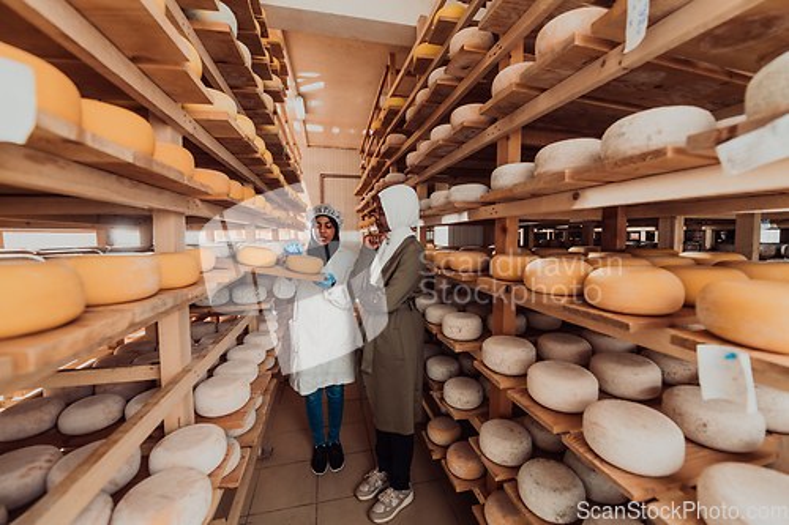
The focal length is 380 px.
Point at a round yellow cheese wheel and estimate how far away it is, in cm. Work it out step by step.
Pixel: (115, 276)
Endpoints: (54, 260), (160, 281)
Apparent span = sqrt((160 - 54)**2 + (281 - 260)**2) = 108 px
True span ~ 25.8 cm
Distance = focal length * true span / apparent span = 380 * 25.8 / 108 = 90.8 cm
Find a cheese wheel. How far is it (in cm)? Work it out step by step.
Pixel: (654, 130)
Endpoints: (602, 145), (712, 115)
Apparent span = sqrt((712 - 602)**2 + (145 - 115)**2) = 114 px
True span ~ 29.3 cm
Distance = focal length * true span / apparent span = 380 * 29.3 / 114 = 97.7 cm
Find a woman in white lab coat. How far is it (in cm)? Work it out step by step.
Pixel: (322, 336)
Endpoints: (322, 472), (325, 204)
Apparent span = sqrt((325 - 322)**2 + (472 - 204)**2) = 268 px
True span ~ 153.2 cm
Distance = focal length * true span / apparent span = 380 * 153.2 / 268 = 217.2 cm
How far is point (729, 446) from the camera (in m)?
1.072
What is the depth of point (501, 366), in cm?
166.7
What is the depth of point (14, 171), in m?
0.688
